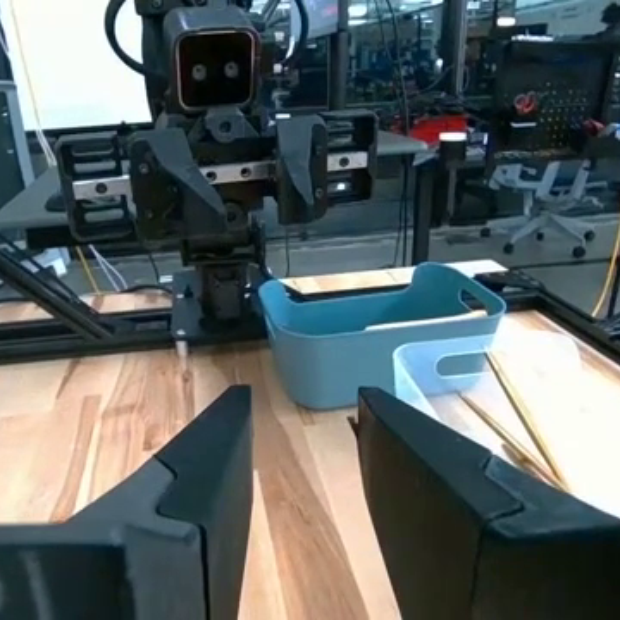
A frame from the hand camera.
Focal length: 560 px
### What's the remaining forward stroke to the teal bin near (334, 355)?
320 millimeters

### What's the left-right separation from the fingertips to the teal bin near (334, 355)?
51 millimeters right

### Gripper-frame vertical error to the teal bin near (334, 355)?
142 millimeters down

